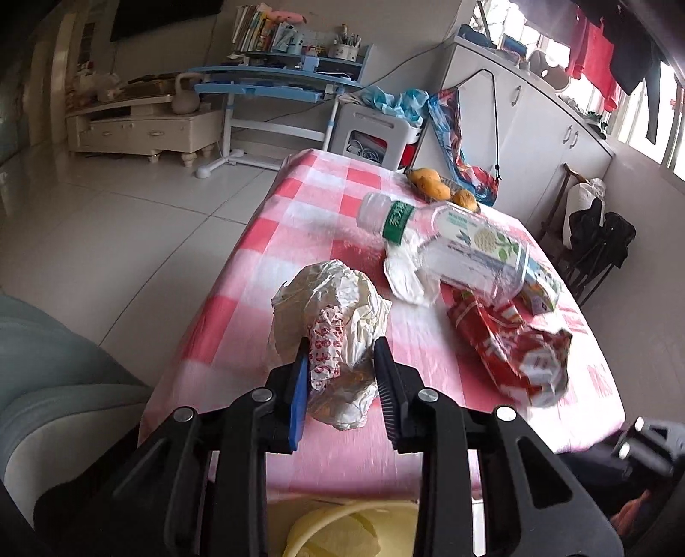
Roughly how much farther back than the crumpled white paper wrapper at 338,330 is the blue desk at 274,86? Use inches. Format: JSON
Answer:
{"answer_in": 27.4}
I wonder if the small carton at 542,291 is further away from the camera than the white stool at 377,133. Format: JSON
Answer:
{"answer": false}
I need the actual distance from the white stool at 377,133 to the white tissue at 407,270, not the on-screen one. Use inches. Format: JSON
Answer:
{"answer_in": 43.9}
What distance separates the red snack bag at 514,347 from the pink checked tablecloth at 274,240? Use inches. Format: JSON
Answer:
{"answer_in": 9.0}
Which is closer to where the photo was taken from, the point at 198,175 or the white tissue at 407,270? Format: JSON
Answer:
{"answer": "white tissue at 407,270"}
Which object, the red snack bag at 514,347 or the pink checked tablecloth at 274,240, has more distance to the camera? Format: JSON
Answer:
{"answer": "pink checked tablecloth"}
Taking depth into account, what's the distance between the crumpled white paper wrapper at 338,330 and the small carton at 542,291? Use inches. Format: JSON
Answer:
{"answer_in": 9.7}
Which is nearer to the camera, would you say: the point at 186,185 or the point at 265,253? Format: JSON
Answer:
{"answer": "point at 265,253"}
